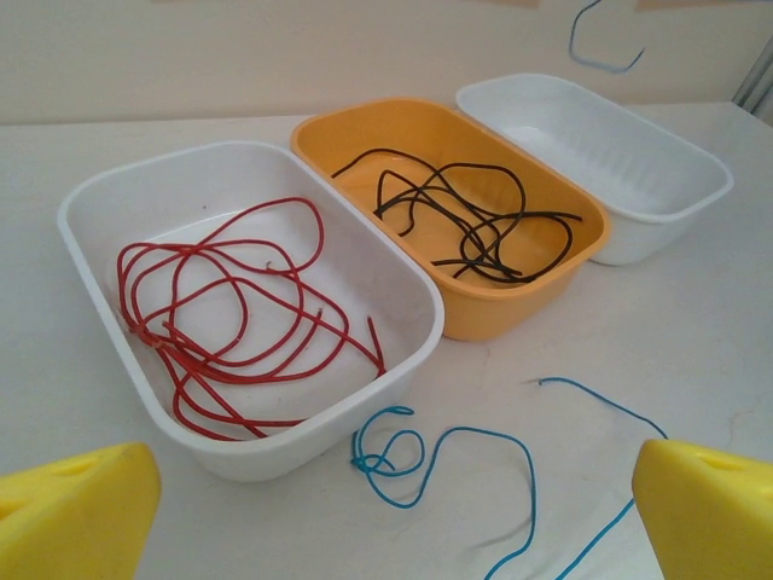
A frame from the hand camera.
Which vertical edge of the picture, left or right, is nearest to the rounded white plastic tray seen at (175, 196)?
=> Left
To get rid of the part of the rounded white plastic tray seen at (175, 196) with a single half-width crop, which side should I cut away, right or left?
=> Left
